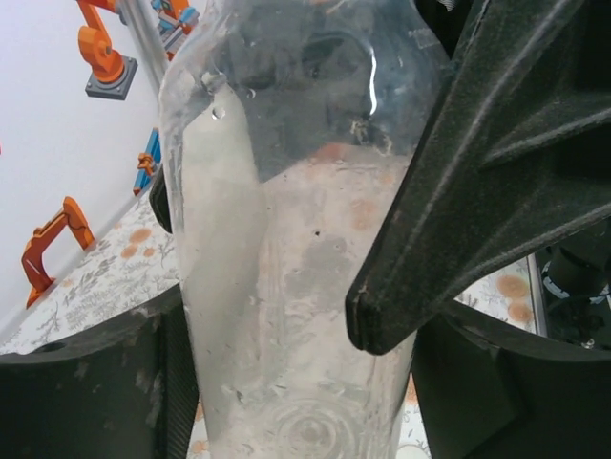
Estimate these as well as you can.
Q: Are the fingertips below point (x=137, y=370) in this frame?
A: No.
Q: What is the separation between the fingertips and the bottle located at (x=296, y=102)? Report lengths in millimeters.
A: 88 millimetres.
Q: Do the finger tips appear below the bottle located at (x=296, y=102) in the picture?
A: Yes.
